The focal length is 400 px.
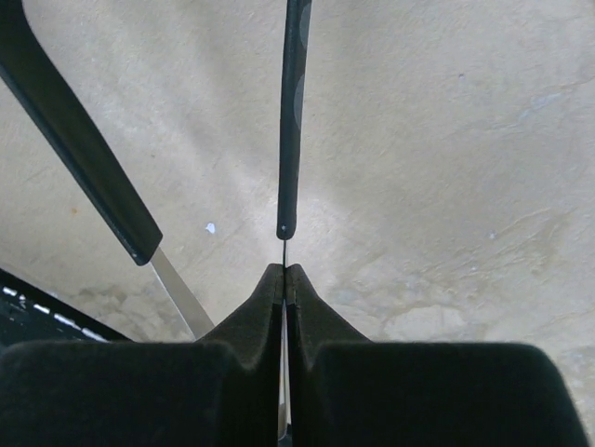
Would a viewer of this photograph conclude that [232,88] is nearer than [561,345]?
Yes

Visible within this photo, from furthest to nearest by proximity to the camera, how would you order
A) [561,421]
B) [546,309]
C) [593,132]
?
[546,309] > [593,132] > [561,421]

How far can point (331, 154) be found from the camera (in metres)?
0.192

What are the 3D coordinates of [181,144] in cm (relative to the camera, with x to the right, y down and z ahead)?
(-5.6, -3.8, 19.4)

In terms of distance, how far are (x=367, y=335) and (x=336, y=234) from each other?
6.8cm

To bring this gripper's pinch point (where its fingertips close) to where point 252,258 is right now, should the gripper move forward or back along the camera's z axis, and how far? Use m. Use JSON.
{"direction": "forward", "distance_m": 0.068}

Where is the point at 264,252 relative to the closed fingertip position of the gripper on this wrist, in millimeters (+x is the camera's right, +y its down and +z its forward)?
(-13, -2, 66)

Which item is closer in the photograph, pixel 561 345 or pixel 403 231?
pixel 403 231

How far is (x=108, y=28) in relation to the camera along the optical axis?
6.89 inches

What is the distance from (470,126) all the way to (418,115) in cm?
2.4

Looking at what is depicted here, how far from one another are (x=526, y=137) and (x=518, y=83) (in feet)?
0.081

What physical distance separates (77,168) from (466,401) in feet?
0.382

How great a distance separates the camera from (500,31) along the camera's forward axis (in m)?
0.167

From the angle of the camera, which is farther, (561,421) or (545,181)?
(545,181)

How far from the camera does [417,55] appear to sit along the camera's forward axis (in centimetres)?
17.3

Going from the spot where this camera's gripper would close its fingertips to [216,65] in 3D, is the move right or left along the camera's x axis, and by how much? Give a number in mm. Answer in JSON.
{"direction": "left", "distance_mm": 32}

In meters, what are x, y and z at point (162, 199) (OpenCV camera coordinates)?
(-0.070, -0.012, 0.206)

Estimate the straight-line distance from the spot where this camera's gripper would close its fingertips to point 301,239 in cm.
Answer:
6.2

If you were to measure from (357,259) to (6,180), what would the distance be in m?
0.191

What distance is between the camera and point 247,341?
0.078 m

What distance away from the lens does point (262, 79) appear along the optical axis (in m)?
0.180

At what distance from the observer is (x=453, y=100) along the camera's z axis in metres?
0.179

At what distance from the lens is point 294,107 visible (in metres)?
0.130

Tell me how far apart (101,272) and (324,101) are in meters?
0.156

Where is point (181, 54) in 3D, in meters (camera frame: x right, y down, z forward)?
(-0.052, -0.075, 0.178)

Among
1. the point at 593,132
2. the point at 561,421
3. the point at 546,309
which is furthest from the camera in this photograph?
the point at 546,309

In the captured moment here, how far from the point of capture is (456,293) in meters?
0.218
